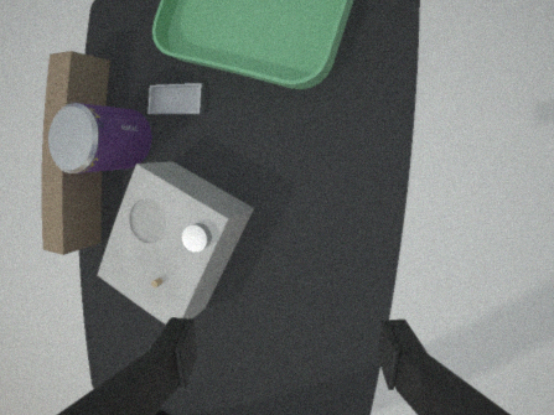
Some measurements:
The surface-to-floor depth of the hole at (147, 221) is 0.4 cm.
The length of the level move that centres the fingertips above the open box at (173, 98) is 24.6 cm.
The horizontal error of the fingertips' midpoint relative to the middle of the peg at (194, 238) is 14.2 cm.
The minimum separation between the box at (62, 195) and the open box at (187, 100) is 7.4 cm.
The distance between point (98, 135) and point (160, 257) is 13.9 cm.
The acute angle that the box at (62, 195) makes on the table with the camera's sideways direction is 85°.
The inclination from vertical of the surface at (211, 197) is 0°.
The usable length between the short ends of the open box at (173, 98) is 6.5 cm.
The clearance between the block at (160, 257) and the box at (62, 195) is 5.7 cm.
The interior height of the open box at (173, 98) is 0.9 cm.
